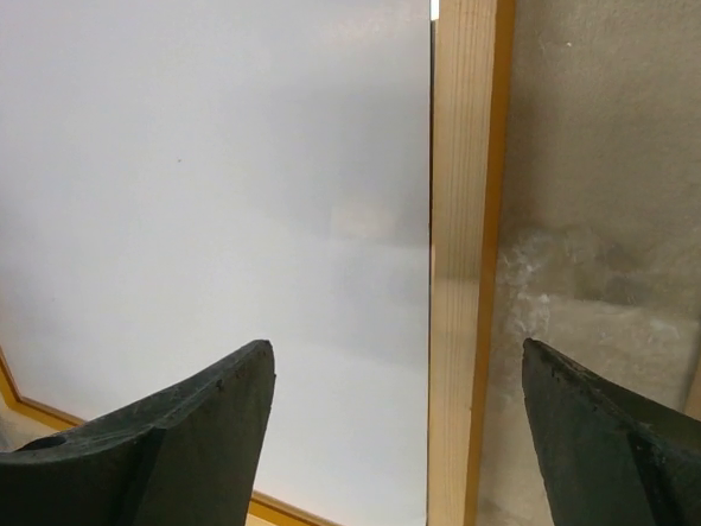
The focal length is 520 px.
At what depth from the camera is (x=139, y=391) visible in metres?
0.314

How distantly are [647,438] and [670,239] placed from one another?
0.085m

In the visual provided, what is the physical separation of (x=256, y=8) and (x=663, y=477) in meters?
0.167

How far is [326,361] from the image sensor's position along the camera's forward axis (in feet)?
0.741

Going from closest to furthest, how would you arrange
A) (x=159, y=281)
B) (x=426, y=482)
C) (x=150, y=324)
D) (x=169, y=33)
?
(x=169, y=33)
(x=426, y=482)
(x=159, y=281)
(x=150, y=324)

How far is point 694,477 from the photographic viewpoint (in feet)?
0.185

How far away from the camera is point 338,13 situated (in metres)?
0.155

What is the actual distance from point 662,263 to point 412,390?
0.108 meters

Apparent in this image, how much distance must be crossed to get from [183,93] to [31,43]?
80 millimetres

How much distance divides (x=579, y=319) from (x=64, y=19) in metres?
0.223

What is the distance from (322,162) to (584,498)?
0.429ft

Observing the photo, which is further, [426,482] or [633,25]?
[426,482]

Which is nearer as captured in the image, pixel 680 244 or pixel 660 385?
pixel 680 244

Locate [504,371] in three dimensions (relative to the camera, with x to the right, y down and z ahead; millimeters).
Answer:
(56, 39, 183)

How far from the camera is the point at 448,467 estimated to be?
0.208 meters

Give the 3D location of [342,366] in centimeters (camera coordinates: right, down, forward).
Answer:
(-0.3, 4.4, 22.3)

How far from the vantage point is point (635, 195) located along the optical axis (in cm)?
13.5

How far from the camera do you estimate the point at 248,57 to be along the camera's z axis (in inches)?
7.00

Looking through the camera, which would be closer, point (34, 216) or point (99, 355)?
point (34, 216)

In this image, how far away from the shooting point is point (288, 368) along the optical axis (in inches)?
9.44

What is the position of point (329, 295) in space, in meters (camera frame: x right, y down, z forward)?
(-0.008, 0.013, 0.208)

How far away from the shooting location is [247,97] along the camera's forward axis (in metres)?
0.185

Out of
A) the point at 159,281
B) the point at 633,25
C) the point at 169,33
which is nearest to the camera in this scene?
the point at 633,25
